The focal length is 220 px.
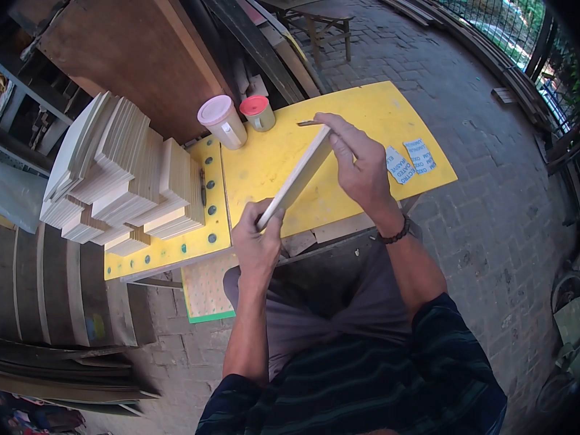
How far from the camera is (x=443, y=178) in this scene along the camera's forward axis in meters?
0.455

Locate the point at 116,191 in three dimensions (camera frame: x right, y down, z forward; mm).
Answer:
(-327, -50, 326)

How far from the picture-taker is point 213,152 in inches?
25.47

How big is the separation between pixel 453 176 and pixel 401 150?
155mm

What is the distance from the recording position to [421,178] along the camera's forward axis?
46.8 cm

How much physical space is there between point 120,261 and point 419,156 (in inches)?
39.25

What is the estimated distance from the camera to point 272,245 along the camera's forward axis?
1.046 feet

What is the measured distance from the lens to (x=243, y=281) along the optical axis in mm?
332

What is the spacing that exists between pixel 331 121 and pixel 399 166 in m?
0.328

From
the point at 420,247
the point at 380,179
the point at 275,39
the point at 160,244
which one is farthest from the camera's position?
the point at 160,244

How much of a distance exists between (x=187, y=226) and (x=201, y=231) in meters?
0.042

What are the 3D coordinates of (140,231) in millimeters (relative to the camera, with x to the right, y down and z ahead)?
(-452, 41, 566)

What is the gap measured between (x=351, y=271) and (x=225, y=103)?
0.856 meters

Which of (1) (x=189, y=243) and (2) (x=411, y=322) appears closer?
(2) (x=411, y=322)

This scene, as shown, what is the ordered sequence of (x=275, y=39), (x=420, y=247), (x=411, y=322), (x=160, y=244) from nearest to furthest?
1. (x=420, y=247)
2. (x=411, y=322)
3. (x=275, y=39)
4. (x=160, y=244)

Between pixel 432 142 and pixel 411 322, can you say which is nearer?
pixel 411 322

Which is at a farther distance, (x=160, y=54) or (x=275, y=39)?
(x=275, y=39)

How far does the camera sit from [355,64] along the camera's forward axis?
132.1 cm

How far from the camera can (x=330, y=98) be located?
2.019ft

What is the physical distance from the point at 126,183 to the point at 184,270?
27.78 inches

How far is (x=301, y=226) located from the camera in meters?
0.508

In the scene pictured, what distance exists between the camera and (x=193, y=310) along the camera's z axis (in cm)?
86.4

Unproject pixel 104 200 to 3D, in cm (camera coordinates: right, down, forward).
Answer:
(-36.9, -3.6, 32.9)
